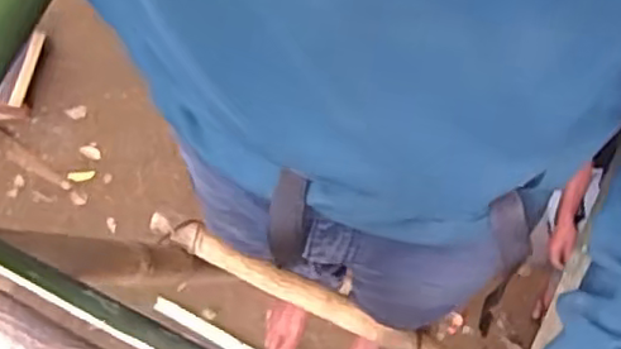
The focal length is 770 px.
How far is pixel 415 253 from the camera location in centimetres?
58.7

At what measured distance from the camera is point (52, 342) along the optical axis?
1.867 feet

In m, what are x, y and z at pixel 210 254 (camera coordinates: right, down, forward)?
(-0.115, 0.093, 0.916)

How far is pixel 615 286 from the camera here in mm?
404

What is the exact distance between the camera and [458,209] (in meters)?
0.452

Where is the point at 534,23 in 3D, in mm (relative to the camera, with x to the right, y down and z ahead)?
(82, -56, 277)

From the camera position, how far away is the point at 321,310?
890mm

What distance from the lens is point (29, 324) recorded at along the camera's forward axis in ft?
1.886

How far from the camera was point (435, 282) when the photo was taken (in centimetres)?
63.5

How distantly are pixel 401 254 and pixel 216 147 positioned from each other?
0.569ft

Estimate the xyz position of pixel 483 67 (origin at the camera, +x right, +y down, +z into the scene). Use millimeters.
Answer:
(70, -43, 303)

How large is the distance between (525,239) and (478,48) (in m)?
0.260

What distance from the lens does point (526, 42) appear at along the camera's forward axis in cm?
29.0

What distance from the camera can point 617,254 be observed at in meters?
0.405
